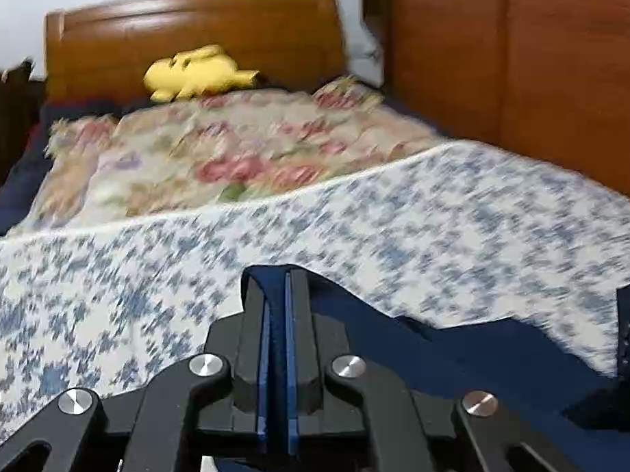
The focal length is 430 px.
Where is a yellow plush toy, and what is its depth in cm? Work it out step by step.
Pixel: (192, 73)
Edge pixels: (144, 83), (236, 64)
Size in the image = √((236 − 144)² + (83 − 64)²) = 94 px
True size ≈ 39.5 cm
Distance = focal length × true size / size in the image = 430 × 39.5 / 94 = 180.7 cm
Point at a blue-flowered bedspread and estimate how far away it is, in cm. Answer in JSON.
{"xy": [455, 234], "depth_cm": 73.1}
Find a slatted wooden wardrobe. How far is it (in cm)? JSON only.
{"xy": [550, 27], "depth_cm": 93.0}
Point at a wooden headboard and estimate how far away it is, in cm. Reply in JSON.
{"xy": [101, 48], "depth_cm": 171.3}
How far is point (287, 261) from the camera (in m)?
0.696
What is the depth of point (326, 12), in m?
1.974
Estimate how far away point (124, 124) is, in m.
1.499
